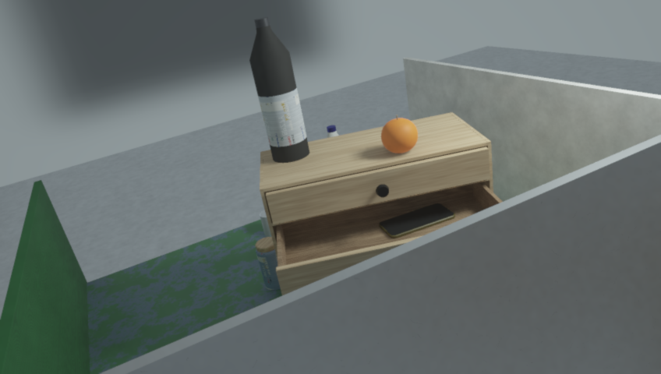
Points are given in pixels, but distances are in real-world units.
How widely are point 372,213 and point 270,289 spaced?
0.426 metres

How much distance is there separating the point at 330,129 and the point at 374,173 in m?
0.644

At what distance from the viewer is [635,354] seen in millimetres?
1046

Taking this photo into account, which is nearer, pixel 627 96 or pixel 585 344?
pixel 585 344

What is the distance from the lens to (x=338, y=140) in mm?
1219

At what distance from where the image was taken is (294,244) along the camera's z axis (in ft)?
3.674

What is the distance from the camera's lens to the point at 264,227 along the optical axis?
1687mm

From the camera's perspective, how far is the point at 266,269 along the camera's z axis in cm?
137.5

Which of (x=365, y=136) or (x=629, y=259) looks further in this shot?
(x=365, y=136)

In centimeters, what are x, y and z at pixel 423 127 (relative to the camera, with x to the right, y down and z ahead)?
(22.2, -14.2, 120.0)

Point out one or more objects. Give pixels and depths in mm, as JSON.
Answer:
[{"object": "phone", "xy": [416, 220], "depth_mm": 1103}, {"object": "jar", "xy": [267, 262], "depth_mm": 1366}, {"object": "bottle", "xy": [277, 95], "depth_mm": 1078}]

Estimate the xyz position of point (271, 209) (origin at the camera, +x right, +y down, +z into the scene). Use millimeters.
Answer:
(-121, 47, 1035)

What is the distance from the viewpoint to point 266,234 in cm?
170.0

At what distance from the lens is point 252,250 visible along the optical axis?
1635mm

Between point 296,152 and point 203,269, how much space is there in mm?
644

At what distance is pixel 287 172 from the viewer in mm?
1088

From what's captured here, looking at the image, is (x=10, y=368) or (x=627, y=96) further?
(x=627, y=96)

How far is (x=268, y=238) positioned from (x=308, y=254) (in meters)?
0.346
